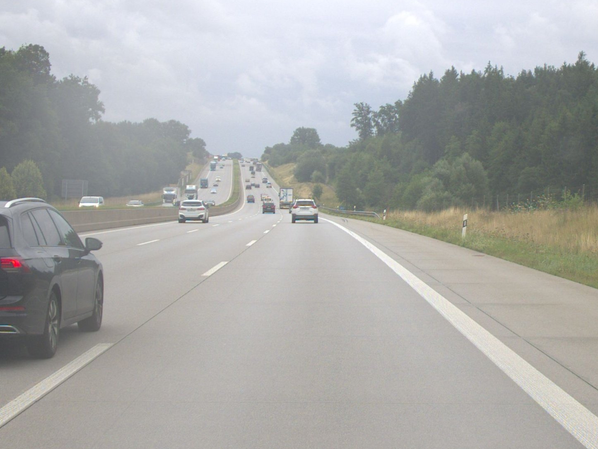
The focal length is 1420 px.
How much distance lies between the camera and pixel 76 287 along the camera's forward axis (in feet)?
45.3

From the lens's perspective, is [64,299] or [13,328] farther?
[64,299]

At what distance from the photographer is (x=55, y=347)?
1351cm

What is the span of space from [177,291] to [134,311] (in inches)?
155

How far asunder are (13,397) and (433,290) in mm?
13240

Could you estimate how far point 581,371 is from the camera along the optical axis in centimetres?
1255

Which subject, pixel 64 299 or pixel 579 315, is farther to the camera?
pixel 579 315

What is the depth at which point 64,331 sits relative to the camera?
13.1 meters

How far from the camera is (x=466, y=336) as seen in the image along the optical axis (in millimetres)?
15483

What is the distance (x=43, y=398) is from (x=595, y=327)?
822 centimetres

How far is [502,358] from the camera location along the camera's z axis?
44.2ft

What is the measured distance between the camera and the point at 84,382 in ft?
38.3

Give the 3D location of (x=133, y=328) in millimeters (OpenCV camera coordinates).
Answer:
(-1890, 1181, 16293)

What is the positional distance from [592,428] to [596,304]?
35.5 feet

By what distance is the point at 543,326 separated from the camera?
1682 centimetres

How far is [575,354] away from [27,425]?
20.8 ft

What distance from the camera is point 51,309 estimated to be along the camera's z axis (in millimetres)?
12495

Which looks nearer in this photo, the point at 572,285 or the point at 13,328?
the point at 13,328

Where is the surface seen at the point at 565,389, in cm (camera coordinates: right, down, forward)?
(213, 131, 1130)

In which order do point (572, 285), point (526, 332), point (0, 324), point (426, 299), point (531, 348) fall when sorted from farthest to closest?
point (572, 285) > point (426, 299) > point (526, 332) > point (531, 348) > point (0, 324)

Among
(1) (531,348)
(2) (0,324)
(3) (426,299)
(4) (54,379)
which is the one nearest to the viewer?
(2) (0,324)

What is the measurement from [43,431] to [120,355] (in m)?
4.40

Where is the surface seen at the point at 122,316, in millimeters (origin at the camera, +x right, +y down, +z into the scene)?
(-2223, 1155, 17954)
